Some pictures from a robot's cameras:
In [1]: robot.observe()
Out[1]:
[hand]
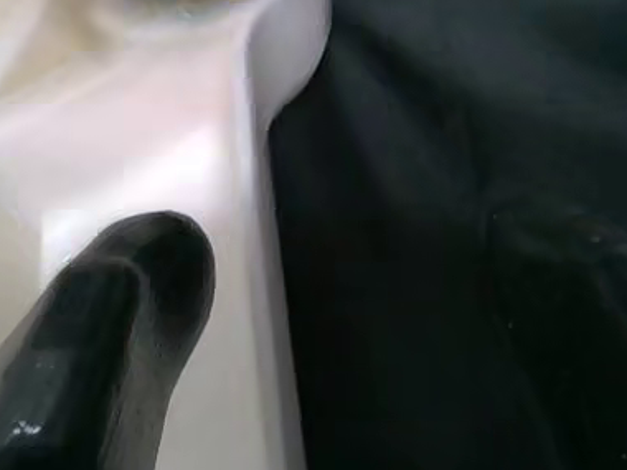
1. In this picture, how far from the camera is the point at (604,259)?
0.073 metres
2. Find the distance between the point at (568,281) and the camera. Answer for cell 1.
0.076 metres
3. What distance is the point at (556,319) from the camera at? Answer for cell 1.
0.078 metres
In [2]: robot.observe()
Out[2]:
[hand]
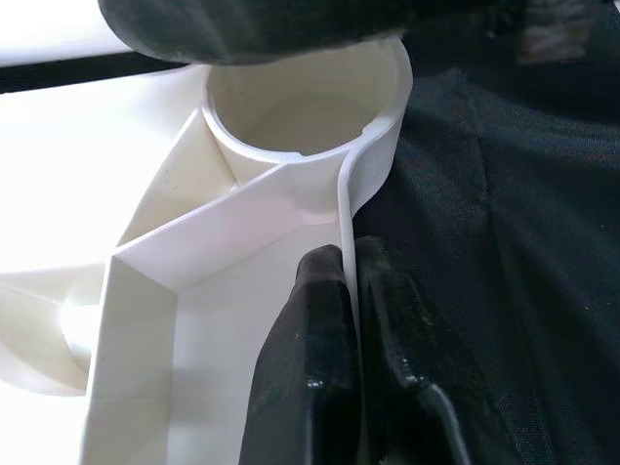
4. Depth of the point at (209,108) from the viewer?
0.110 metres
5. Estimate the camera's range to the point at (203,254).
0.128 metres
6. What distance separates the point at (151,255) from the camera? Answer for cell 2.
0.121 metres
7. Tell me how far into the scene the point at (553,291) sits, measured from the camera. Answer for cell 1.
0.079 metres
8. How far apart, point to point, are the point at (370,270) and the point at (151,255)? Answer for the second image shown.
0.079 metres
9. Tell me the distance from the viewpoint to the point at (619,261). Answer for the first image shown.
0.071 metres
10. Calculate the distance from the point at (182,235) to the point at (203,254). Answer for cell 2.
0.012 metres
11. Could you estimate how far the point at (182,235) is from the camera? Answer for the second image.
0.118 metres
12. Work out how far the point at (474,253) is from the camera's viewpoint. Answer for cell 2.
0.124 metres
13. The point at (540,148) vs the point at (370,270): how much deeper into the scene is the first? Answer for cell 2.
0.065 metres
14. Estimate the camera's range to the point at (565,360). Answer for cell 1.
0.076 metres
